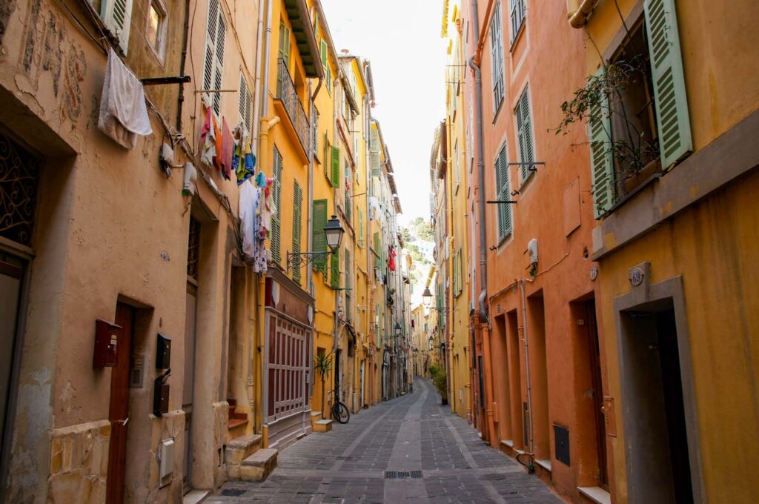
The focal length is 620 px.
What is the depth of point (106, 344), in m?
4.84
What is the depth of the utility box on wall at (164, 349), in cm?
628.5
